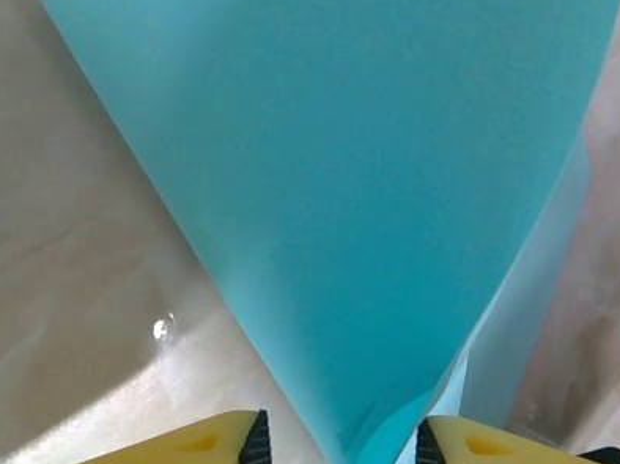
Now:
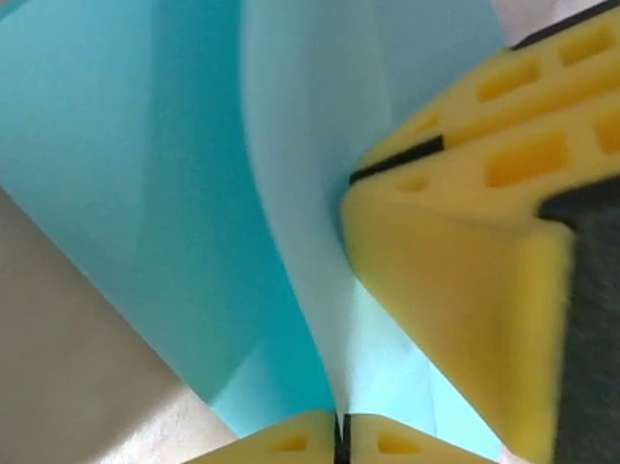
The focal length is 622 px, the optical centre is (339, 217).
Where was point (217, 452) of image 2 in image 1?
on the gripper
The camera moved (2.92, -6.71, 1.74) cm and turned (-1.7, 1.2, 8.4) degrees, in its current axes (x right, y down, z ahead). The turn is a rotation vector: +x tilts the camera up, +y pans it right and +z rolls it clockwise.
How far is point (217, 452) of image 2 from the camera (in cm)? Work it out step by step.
In image 1: it moves with the camera, so can't triangulate
Estimated depth ≈ 7.7 cm
